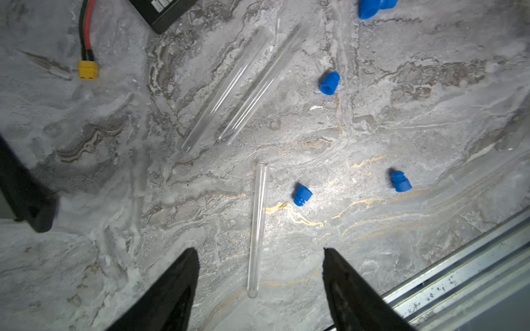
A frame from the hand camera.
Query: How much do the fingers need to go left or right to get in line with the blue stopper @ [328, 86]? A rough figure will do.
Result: Right 7 cm.
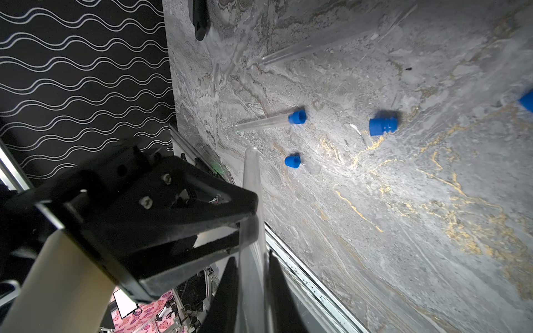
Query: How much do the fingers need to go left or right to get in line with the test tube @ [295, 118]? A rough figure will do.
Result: Right 4 cm.
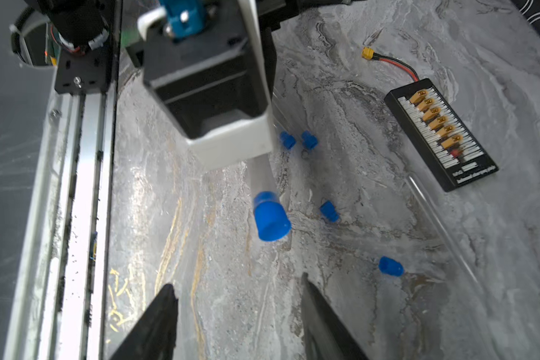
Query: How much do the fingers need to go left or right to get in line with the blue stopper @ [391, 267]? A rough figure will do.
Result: Right 16 cm.
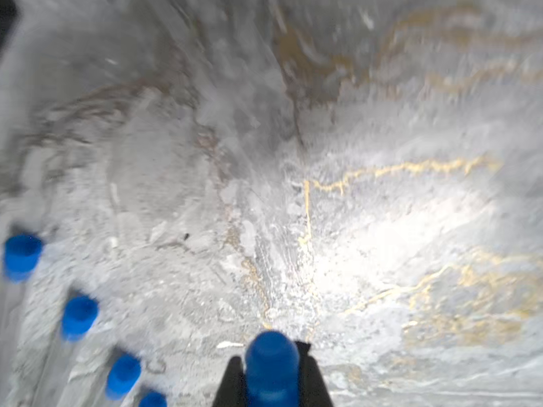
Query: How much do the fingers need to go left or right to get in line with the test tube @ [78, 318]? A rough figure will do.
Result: Left 11 cm.
